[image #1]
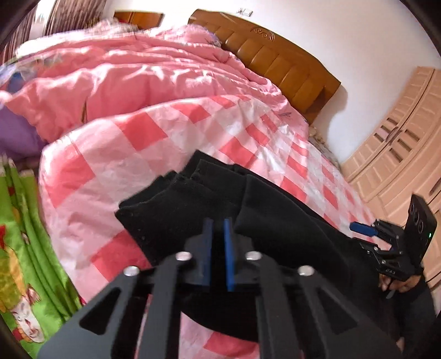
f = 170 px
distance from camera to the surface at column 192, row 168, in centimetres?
19.0 cm.

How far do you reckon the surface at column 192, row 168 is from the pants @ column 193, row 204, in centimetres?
6.2 cm.

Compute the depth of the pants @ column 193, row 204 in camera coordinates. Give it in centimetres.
13.9 cm.

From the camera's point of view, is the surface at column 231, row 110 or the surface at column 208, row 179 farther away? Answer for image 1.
The surface at column 231, row 110.

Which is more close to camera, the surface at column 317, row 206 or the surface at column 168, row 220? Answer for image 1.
The surface at column 168, row 220.

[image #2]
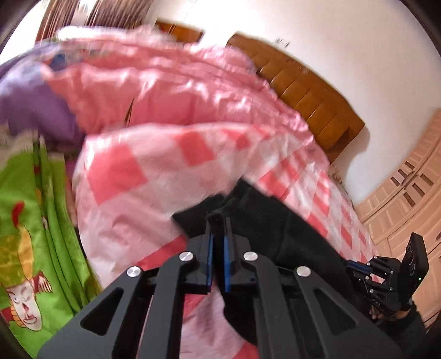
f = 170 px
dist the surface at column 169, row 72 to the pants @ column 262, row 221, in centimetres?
53.8 cm.

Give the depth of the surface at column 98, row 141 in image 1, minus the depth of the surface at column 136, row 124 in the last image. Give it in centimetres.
-14.5 cm.

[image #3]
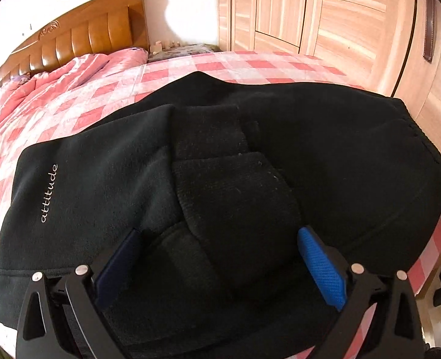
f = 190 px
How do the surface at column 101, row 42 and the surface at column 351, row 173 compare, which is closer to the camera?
The surface at column 351, row 173.

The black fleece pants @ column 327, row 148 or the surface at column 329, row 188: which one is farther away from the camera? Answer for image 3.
The black fleece pants @ column 327, row 148.

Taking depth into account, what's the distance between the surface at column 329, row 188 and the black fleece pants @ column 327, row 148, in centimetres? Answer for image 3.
4.3 cm.

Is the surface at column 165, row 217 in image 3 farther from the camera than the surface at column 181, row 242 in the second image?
No.

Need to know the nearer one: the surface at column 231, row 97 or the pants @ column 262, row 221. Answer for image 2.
The pants @ column 262, row 221.

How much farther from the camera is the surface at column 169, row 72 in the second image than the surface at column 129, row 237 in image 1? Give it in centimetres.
33.9 cm.

